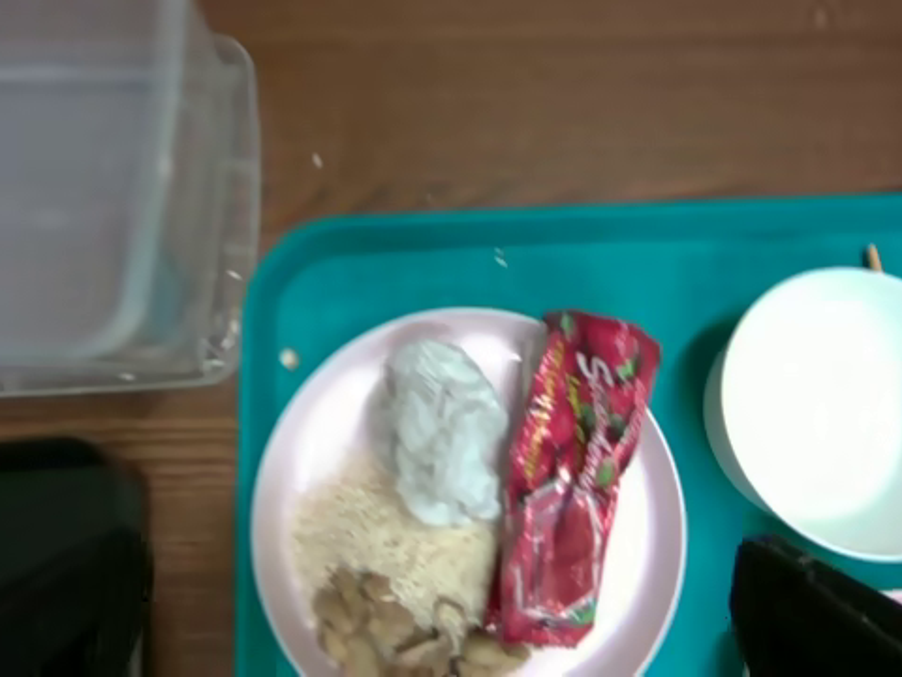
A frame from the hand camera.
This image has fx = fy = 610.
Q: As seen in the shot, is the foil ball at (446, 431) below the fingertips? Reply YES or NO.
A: NO.
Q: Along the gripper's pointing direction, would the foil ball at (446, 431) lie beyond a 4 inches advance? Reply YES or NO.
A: YES
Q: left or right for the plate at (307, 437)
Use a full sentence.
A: The side of the gripper that the plate at (307, 437) is on is the left.
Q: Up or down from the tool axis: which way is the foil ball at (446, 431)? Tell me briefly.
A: It's down in the gripper's frame.
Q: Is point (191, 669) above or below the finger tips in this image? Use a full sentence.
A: Point (191, 669) appears below the finger tips in the image.
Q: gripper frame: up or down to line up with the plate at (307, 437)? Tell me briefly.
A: It's down in the gripper's frame.
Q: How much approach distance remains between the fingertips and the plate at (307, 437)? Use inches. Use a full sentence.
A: The fingertips would come level with the plate at (307, 437) after a forward move of 6.3 inches.
